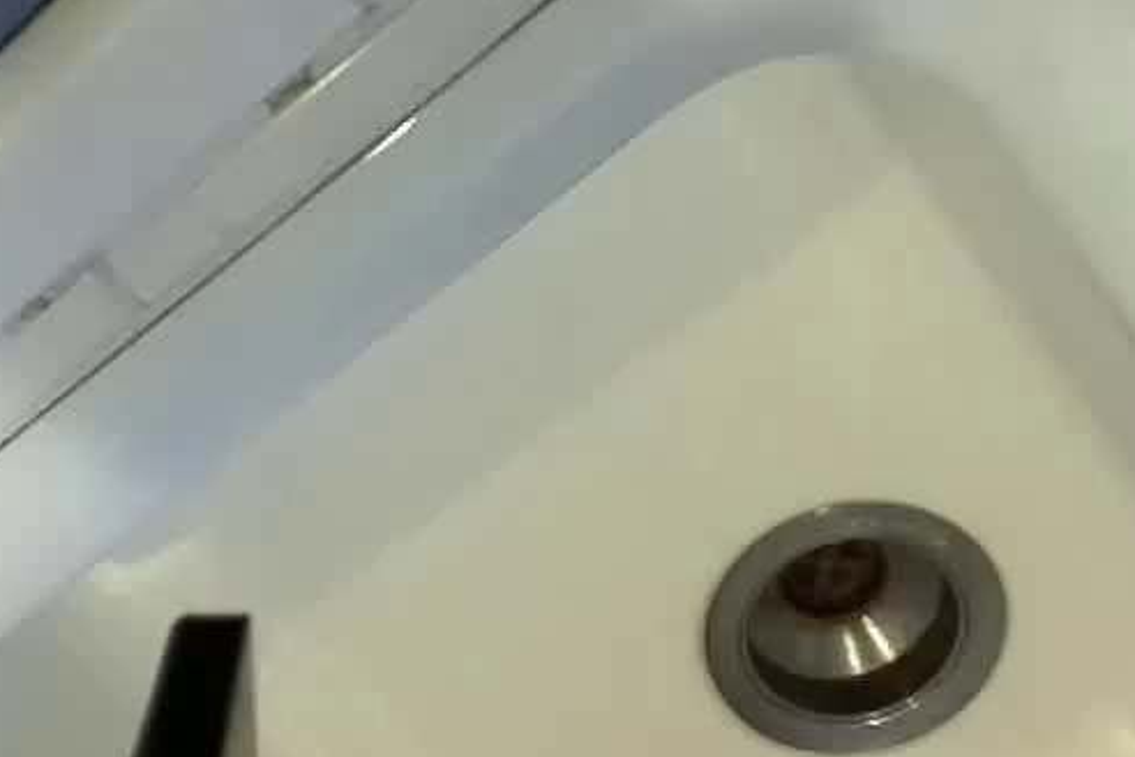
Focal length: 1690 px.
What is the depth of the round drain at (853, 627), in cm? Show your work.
Actual size ~ 11.3 cm
Edges: (707, 627), (1004, 627)
Apparent size = 1004 - 707 = 297 px
Distance = focal length * actual size / apparent size = 1690 * 11.3 / 297 = 64.3 cm
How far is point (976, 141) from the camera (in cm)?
39.7
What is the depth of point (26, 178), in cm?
35.1
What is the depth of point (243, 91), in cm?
34.1
